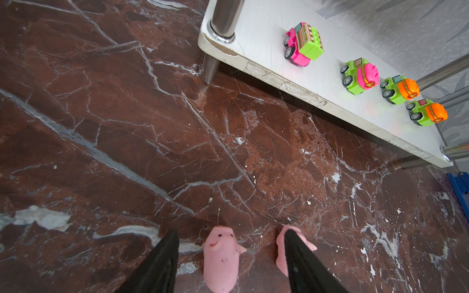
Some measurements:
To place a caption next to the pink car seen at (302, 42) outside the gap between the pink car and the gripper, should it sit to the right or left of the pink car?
right
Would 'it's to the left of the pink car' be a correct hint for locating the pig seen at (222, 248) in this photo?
yes
